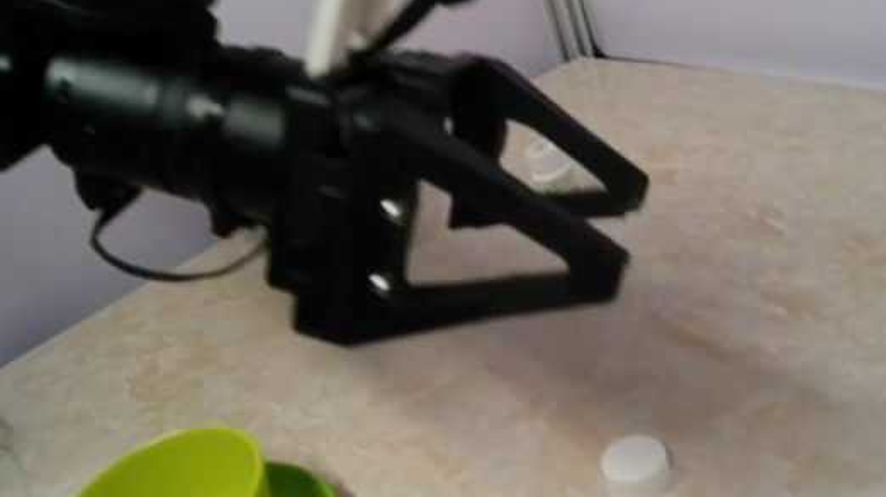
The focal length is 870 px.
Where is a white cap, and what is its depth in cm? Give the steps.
Location: (635, 463)
Edges: (601, 467), (669, 467)
Size in pixels = 669 - 601 = 68 px
Actual size: about 2.9 cm
Distance = focal length * actual size / size in pixels = 870 * 2.9 / 68 = 37.1 cm
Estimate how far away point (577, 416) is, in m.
0.423
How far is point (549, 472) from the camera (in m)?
0.395
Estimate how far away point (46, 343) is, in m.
0.711
